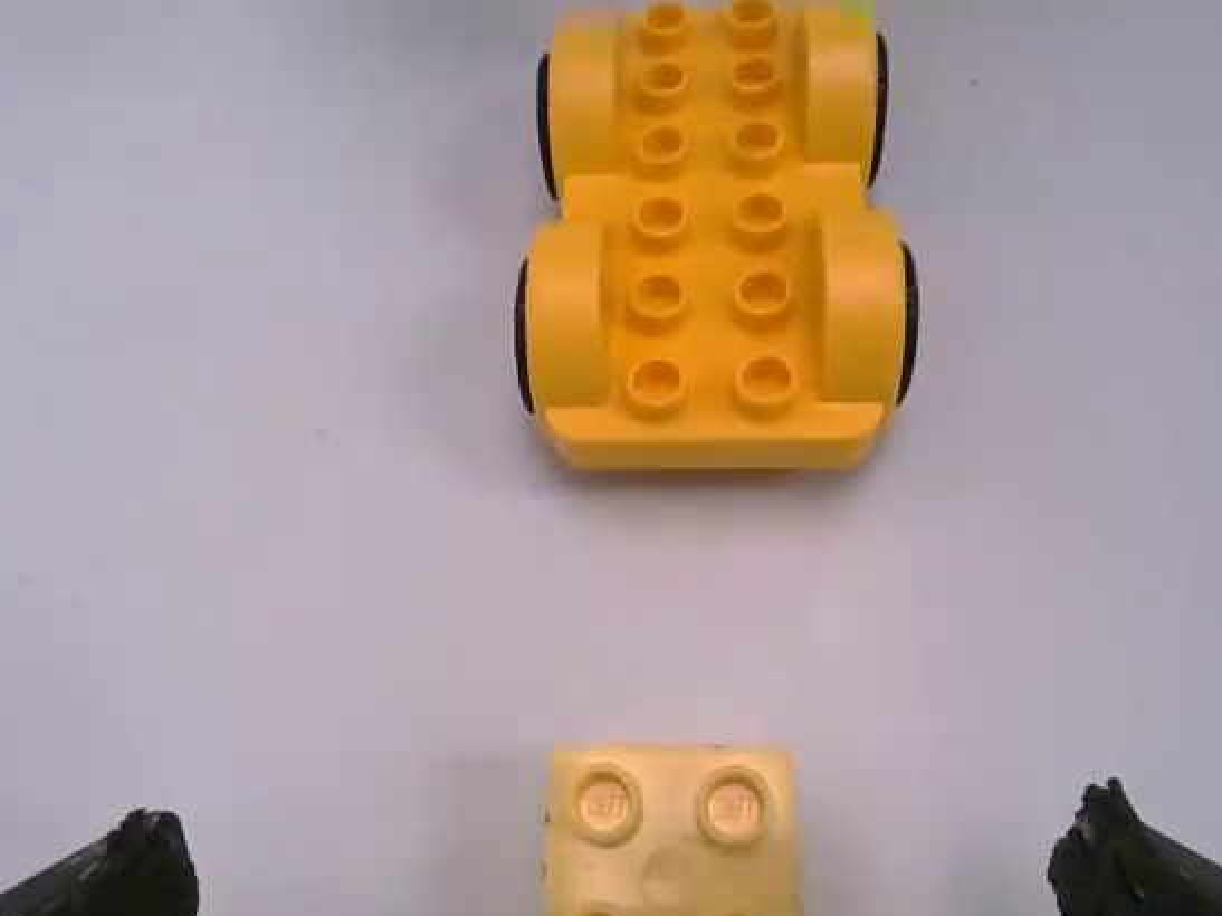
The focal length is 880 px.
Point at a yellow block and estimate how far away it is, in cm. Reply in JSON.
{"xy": [671, 843], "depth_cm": 10.7}
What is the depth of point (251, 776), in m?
0.137
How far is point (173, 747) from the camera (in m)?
0.140
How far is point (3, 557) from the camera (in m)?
0.157
